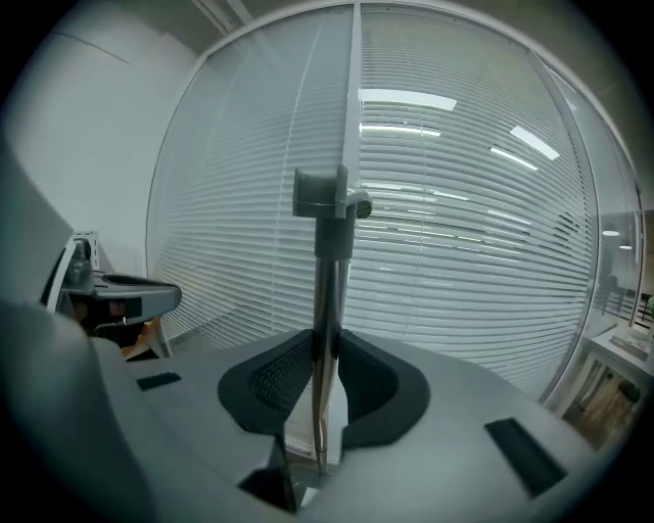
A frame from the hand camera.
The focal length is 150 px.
What's the camera's distance to the metal handle at column 324, row 297, in inches? Reply in plain English. -> About 3.6 in from the camera.
Work out how far the metal handle at column 324, row 297 is from the point at column 367, row 248. [inches] Reply in plain English. -> Straight line: 8.8 in.
how far away is the point at column 469, row 230 from the point at column 388, row 292
[inches] Reply in plain English. -> Close to 8.3 in.
Camera-to-point at column 388, row 292 range, in inches? Reply in plain English. -> Depth: 11.5 in.
Is the point at column 328, row 196 at a shallower depth than the point at column 369, row 186? (Y/N) -> Y
How far is the point at column 367, row 248 from me, looking through this camera, in inches? Reply in plain English. -> Close to 11.6 in.
need distance the point at column 369, row 186 to the point at column 328, row 196
[inches] Reply in plain English. -> approx 9.8 in
